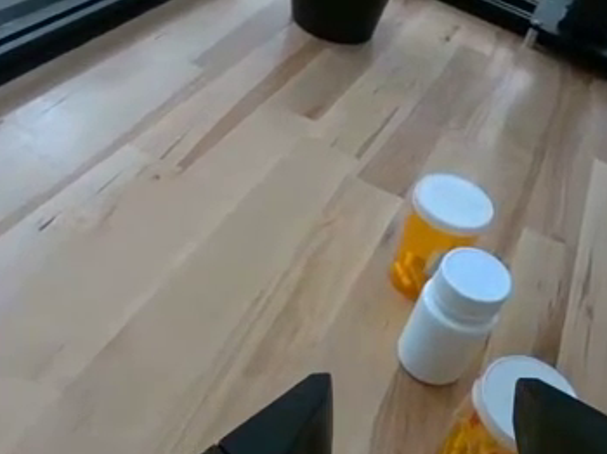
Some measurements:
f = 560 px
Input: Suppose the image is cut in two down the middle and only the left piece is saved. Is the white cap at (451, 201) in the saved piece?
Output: No
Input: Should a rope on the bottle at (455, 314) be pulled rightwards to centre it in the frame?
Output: No
